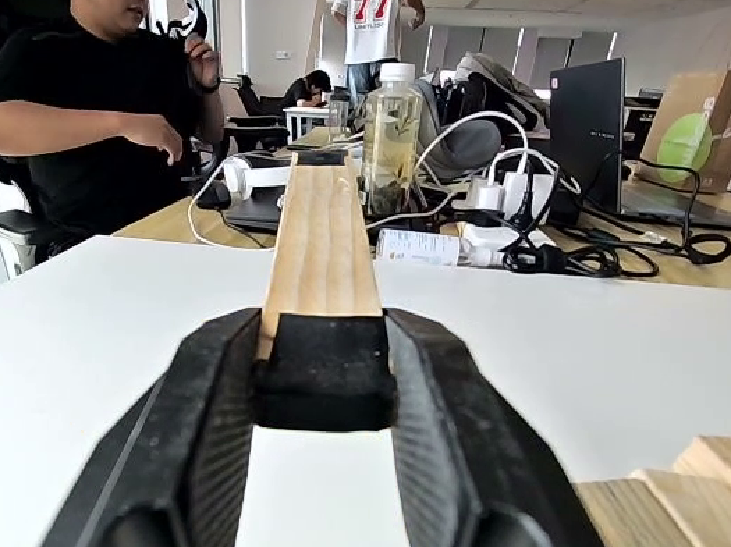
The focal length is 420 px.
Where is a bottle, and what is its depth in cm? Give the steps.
Pixel: (396, 105)
Edges: (366, 137), (417, 143)
Size in the image = √((417 - 366)² + (143 - 137)²) = 51 px
Real size ≈ 6.4 cm
Depth = focal length · real size / size in the image = 420 · 6.4 / 51 = 52.7 cm
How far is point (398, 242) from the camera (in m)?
0.465
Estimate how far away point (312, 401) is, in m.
0.085
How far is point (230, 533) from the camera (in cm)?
6.9
